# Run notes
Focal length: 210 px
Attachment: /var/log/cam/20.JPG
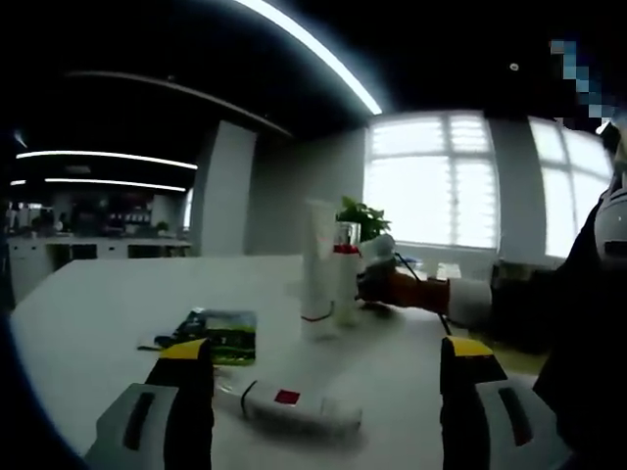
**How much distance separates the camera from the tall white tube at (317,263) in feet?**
The camera is 0.9 ft from the tall white tube at (317,263).

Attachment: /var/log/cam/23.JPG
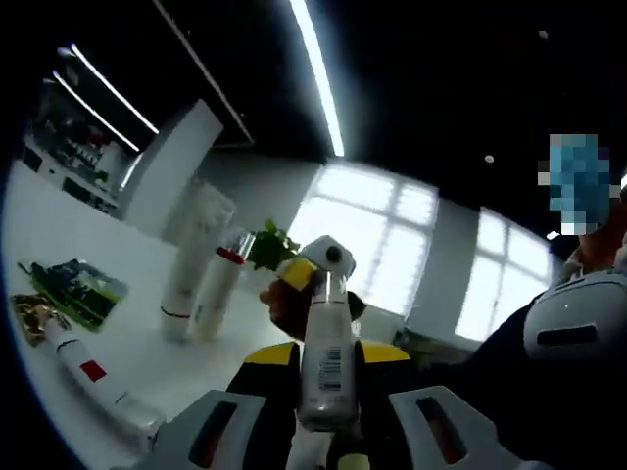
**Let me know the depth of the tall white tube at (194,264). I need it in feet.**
Roughly 0.7 ft from the viewpoint.

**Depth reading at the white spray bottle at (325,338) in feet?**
The camera is 0.3 ft from the white spray bottle at (325,338).

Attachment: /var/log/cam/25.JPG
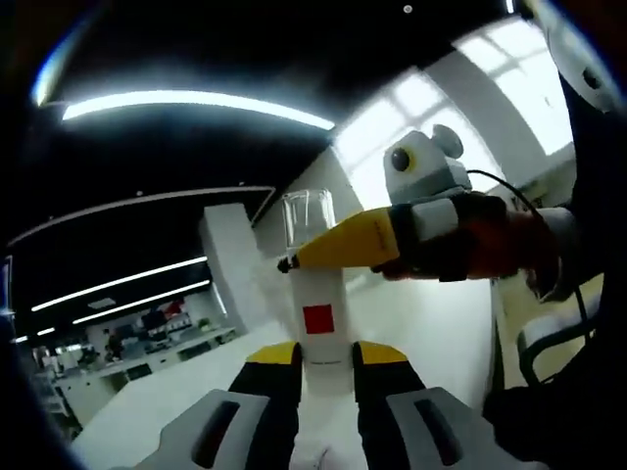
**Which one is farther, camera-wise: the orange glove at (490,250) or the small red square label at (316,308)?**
The orange glove is the more distant one.

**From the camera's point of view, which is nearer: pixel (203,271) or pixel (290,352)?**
That's pixel (290,352).

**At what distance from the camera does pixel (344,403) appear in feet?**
That's 0.6 ft.

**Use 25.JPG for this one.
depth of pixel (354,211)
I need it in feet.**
It's about 9.1 ft away.

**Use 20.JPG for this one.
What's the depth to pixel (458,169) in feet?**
It's roughly 6.5 ft from the lens.

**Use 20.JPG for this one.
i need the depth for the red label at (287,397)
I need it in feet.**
Depth: 0.4 ft.

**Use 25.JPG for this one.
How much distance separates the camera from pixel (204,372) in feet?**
Around 1.6 ft.

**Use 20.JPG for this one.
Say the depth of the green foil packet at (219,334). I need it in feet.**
0.8 ft from the camera.

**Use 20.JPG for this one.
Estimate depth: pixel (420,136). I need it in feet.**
About 7.3 ft from the camera.

